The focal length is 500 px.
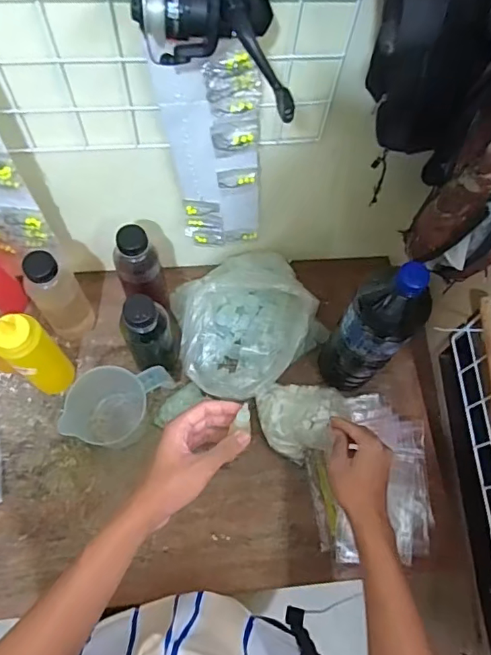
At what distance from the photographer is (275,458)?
0.728 m

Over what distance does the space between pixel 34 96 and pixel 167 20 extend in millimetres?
202

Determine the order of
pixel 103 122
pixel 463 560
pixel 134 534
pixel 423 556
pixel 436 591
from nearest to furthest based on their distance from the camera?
pixel 134 534
pixel 103 122
pixel 423 556
pixel 463 560
pixel 436 591

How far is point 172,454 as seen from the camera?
1.663 ft

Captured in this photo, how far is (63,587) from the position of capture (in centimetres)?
42.7

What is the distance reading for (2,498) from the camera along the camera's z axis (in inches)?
26.59

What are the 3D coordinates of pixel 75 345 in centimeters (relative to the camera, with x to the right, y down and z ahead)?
(-26.3, 2.8, 77.3)

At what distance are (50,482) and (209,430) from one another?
284mm

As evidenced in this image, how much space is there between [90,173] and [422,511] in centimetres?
63.3

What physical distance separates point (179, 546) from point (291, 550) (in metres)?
0.153

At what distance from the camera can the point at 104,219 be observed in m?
0.712

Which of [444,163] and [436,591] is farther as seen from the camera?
[436,591]

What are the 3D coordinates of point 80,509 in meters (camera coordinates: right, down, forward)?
(-0.230, 0.254, 0.698)

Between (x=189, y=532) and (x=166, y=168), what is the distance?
482 millimetres

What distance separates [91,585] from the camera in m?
0.437

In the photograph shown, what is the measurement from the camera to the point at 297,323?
74.0 centimetres

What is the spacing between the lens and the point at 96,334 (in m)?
0.783

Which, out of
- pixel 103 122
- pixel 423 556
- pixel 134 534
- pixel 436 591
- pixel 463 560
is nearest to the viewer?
pixel 134 534

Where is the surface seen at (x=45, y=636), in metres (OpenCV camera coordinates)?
(-0.162, 0.250, 0.405)

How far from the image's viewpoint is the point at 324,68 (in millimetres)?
500

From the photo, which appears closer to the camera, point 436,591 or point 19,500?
point 19,500

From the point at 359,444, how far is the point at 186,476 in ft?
0.744

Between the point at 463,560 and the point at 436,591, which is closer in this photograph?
the point at 463,560
